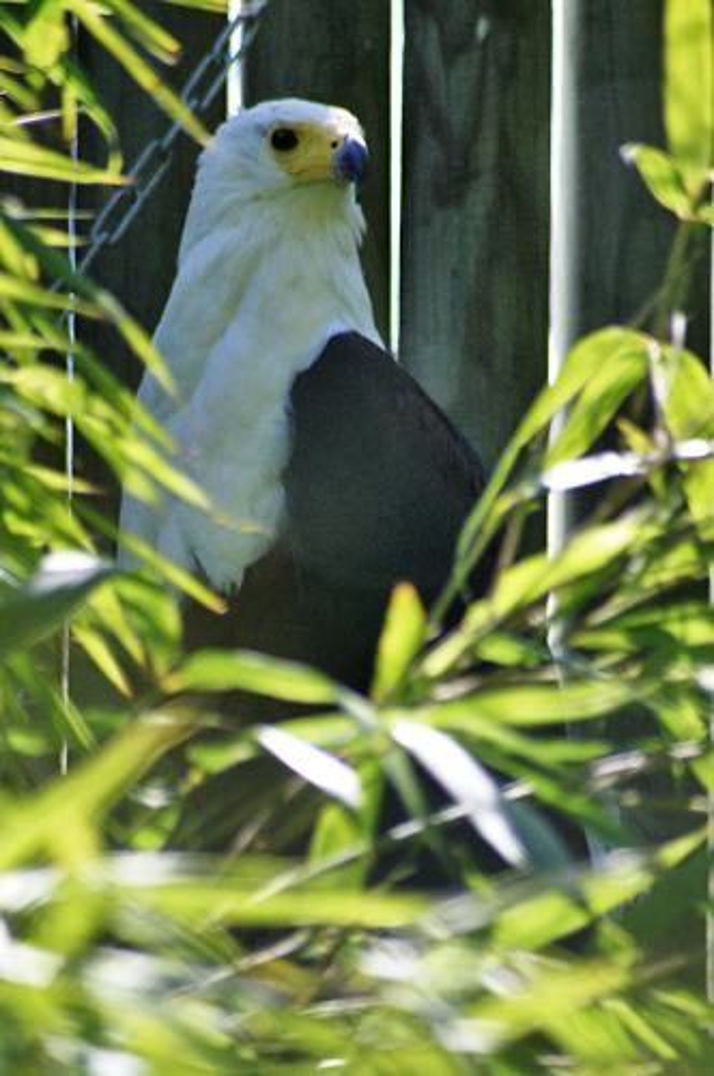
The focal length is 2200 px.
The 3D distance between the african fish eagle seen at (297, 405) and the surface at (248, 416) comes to 0.04 meters.
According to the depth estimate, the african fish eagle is 1.53 meters from the camera.
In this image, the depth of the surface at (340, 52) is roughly 1.59 meters.
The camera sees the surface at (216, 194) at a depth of 1.63 meters.
